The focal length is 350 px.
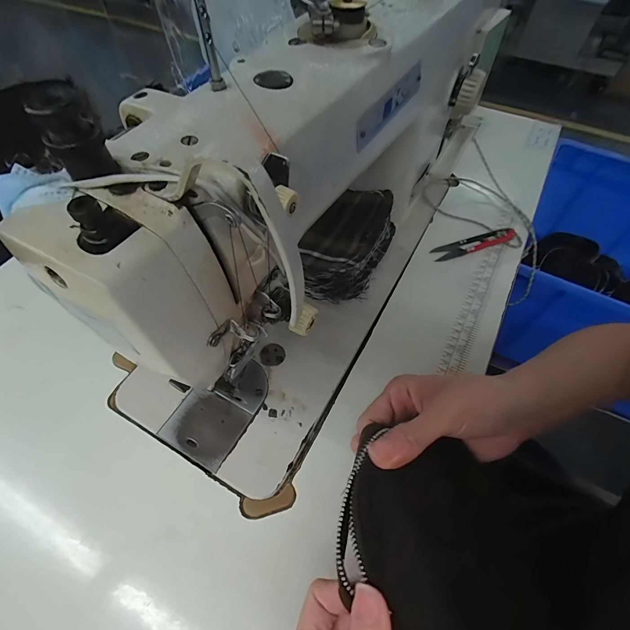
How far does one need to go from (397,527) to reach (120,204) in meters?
0.326

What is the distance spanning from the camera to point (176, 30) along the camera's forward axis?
0.449 metres

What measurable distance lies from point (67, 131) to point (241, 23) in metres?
0.561

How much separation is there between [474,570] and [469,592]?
0.016 meters

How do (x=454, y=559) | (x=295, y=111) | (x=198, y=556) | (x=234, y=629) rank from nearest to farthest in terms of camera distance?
(x=295, y=111) → (x=454, y=559) → (x=234, y=629) → (x=198, y=556)

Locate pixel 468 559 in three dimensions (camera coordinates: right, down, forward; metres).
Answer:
(0.126, 0.201, 0.288)

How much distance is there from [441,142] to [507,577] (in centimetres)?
47.8

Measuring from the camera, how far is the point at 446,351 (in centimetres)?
34.5

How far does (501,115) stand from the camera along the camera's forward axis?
60.7cm

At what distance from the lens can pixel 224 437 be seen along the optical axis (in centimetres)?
29.9

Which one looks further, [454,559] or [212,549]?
[212,549]

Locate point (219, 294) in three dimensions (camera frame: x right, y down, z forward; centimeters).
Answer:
(-4.5, -1.0, 16.7)

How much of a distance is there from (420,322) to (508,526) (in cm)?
22.0

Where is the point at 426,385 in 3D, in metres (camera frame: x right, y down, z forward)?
(0.075, 0.048, 0.235)

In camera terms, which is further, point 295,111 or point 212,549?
point 212,549

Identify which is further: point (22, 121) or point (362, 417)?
point (22, 121)

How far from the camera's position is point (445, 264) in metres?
0.412

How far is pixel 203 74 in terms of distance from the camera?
0.478 meters

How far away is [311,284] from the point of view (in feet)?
1.113

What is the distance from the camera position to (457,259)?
1.348 feet

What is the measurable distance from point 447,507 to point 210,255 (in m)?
0.305

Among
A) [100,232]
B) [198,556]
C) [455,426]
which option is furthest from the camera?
[198,556]

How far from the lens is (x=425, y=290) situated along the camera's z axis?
1.375ft
